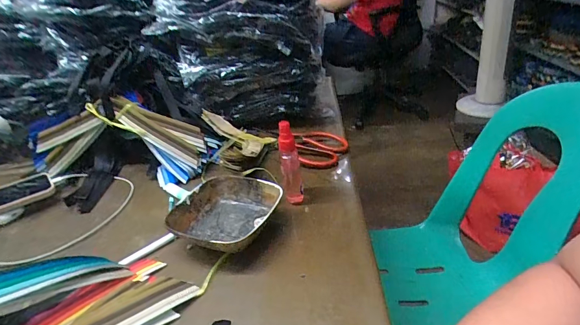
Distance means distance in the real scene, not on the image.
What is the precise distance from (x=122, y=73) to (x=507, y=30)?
63.04 inches

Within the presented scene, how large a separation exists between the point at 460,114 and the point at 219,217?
61.58 inches

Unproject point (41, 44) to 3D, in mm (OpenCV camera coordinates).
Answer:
(-492, -233, 714)

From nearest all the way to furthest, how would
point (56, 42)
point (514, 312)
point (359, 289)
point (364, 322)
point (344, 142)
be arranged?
point (514, 312) → point (364, 322) → point (359, 289) → point (344, 142) → point (56, 42)

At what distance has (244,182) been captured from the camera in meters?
0.510

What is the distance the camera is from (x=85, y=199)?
0.565 m

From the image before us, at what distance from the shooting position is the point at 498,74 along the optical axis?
5.494ft

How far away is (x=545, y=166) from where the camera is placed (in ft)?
4.200

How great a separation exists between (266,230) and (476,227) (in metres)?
1.128

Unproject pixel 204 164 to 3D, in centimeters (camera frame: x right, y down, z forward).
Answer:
(-14.5, 0.3, 60.7)

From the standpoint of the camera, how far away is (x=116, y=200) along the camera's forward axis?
2.261ft

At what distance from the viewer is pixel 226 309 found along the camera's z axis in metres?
0.369

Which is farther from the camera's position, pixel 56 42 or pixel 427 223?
pixel 427 223

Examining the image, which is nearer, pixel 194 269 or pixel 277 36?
pixel 194 269

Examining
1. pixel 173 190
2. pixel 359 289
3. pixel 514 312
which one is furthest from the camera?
pixel 173 190

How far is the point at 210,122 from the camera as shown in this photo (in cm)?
68.4

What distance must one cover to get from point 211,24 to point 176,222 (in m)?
0.335

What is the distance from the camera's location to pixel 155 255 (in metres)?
0.448

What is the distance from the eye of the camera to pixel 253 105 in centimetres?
72.4

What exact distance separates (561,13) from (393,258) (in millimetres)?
1478

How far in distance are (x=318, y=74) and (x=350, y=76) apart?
5.537 ft

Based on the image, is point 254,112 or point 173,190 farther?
point 254,112

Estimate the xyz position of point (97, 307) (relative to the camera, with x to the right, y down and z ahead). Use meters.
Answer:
(-0.194, 0.147, 0.364)
